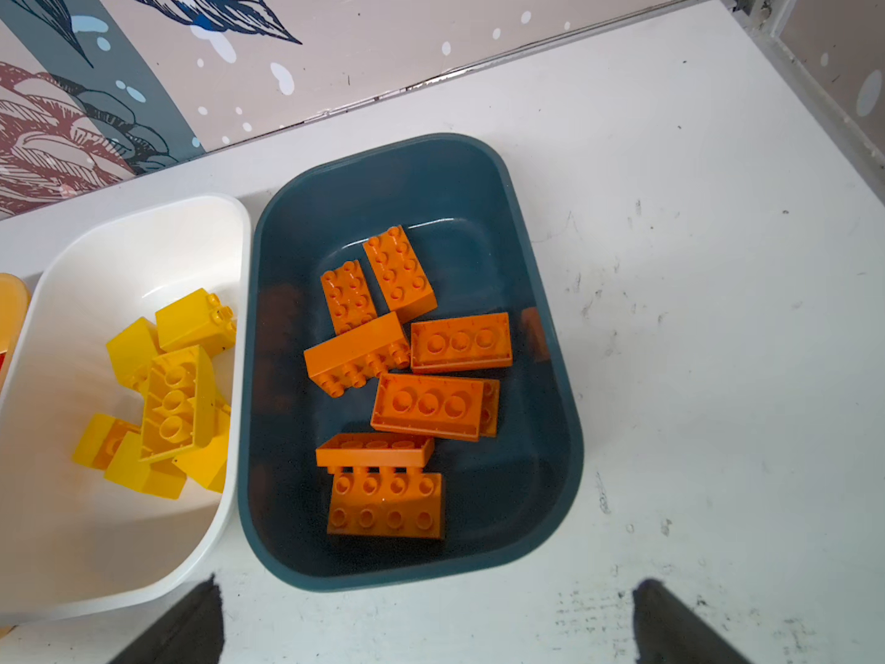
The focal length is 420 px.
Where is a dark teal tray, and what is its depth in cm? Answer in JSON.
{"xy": [432, 183], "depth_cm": 29.4}
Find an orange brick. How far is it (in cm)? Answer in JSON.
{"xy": [407, 291], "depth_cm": 28.2}
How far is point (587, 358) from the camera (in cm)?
26.1
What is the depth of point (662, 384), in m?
0.247
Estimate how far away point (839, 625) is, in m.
0.190
